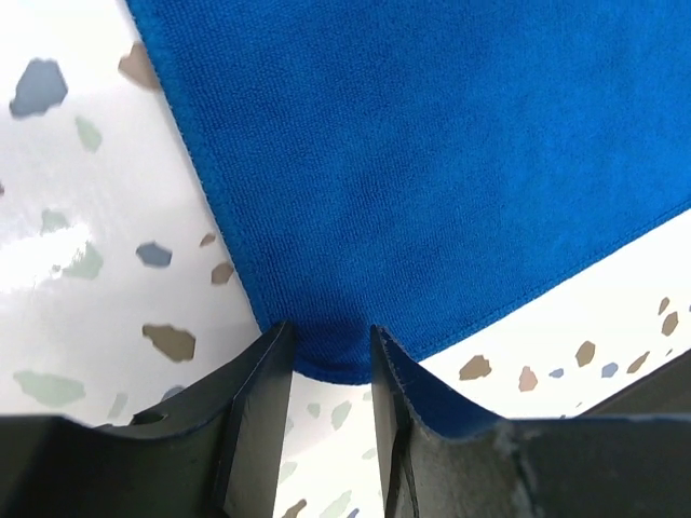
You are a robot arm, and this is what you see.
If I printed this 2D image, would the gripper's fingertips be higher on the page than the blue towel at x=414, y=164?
No.
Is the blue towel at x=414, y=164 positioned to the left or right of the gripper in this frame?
Right, no doubt.
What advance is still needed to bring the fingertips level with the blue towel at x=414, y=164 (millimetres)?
Roughly 40 mm.
